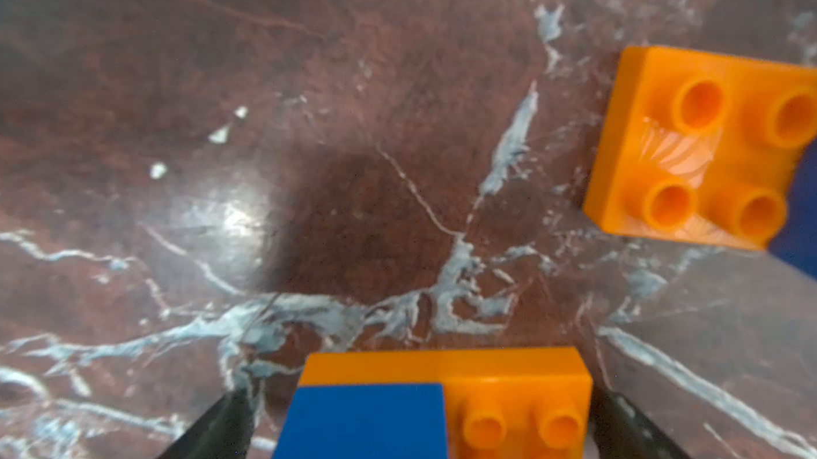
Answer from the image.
If the arm must stay on the far side of the blue brick @ (x=354, y=429) from the orange brick @ (x=713, y=122), which side of the blue brick @ (x=354, y=429) should it be on, right or left? -> Left.
Someone behind the camera has a finger on the orange brick @ (x=713, y=122). Should I tell them to slide it right or left to reach the blue brick @ (x=354, y=429)? -> Left.
If y grows downward from the top of the photo, does the blue brick @ (x=354, y=429) have a bigger y than the orange brick @ (x=713, y=122)? -> Yes.
Measuring in pixels up from the bottom edge of the photo, is the orange brick @ (x=713, y=122) at a greater height than the blue brick @ (x=354, y=429)? -> Yes.
